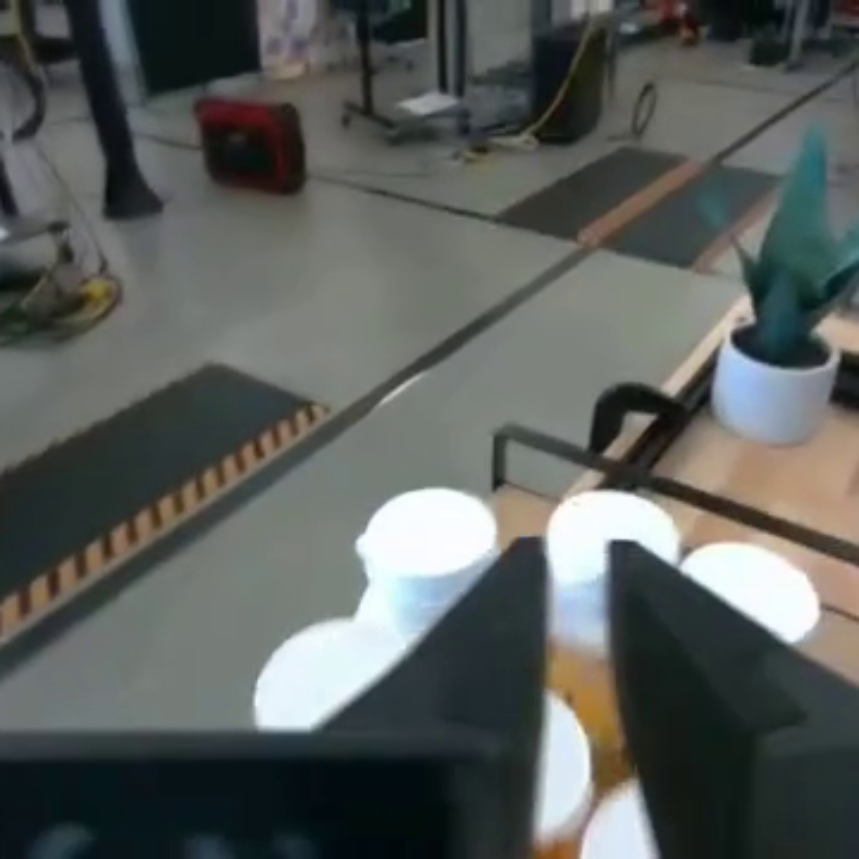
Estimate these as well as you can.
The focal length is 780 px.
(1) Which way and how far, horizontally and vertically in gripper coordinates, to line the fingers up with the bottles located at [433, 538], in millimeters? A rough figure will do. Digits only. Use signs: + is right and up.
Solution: -33, -52
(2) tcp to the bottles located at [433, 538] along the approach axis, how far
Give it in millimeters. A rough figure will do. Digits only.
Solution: 110
